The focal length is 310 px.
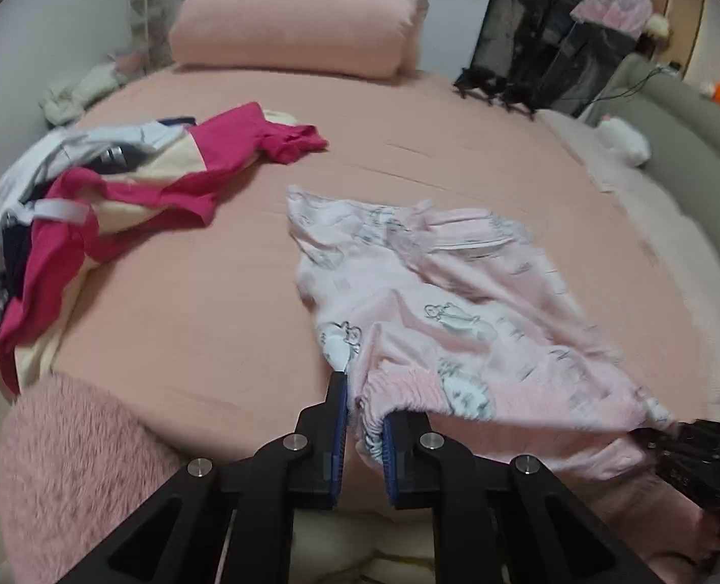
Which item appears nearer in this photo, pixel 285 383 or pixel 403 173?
pixel 285 383

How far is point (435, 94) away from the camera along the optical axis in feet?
2.598

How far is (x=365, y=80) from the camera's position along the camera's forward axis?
2.510 ft

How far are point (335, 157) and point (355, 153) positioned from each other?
36mm

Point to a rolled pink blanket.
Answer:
[301,15]

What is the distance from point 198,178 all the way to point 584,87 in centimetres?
253.5

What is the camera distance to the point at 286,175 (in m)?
0.372

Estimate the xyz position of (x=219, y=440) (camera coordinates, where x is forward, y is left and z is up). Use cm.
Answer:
(17.5, 9.3, -9.8)

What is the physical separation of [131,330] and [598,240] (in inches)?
26.46

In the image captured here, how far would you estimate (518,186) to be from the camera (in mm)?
480

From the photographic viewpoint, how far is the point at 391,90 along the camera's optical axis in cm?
72.8

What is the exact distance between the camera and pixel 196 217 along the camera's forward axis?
300 millimetres

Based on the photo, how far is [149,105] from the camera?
52.2 centimetres

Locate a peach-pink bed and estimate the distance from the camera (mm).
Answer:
[215,319], 230 mm

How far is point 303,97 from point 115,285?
57.2 cm

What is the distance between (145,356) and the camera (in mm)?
198

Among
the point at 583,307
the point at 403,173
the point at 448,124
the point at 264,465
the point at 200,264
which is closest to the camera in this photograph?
the point at 264,465

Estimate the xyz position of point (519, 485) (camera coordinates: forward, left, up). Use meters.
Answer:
(0.056, -0.038, -0.045)

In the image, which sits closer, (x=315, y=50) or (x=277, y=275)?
(x=277, y=275)
